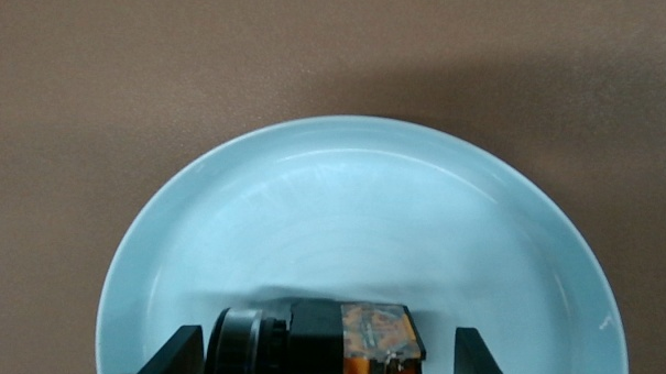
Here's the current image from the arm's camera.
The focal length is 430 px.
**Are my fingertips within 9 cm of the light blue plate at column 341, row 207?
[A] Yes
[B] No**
[A] Yes

